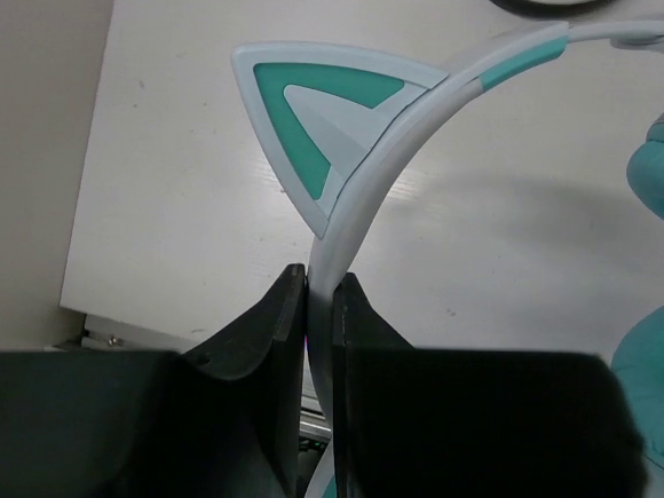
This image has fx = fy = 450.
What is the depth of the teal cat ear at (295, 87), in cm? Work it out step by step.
Real size ≈ 4.5 cm
Edge pixels: (242, 46), (372, 148)
Apparent size = √((372 - 242)² + (148 - 46)²) = 165 px
Distance = focal length · real size / apparent size = 450 · 4.5 / 165 = 12.3 cm
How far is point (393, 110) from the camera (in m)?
0.12
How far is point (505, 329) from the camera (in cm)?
39.5
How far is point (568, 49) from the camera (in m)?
0.39
